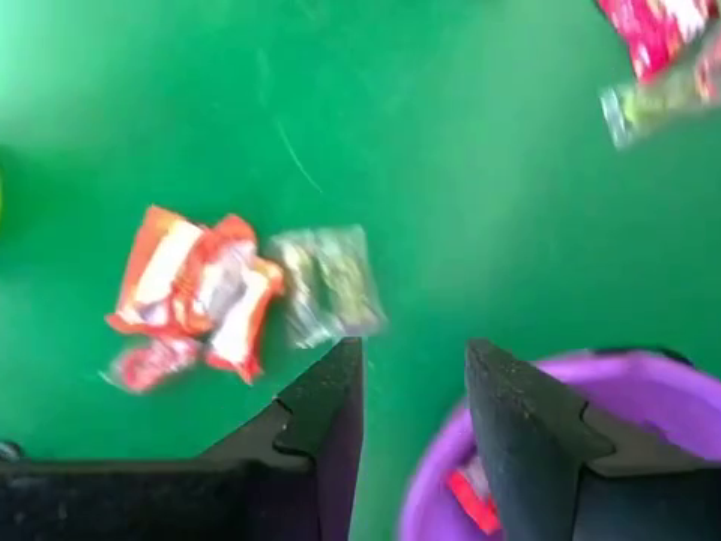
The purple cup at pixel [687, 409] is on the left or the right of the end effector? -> right
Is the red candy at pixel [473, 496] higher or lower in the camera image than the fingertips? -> Lower
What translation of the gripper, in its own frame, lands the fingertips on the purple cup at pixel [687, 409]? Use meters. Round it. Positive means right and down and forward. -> (0.12, 0.06, 0.07)
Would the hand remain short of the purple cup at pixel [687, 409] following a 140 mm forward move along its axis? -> No
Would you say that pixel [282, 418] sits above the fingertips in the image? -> No
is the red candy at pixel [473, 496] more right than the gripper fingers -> Yes
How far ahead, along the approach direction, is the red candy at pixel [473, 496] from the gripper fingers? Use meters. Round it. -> 0.13
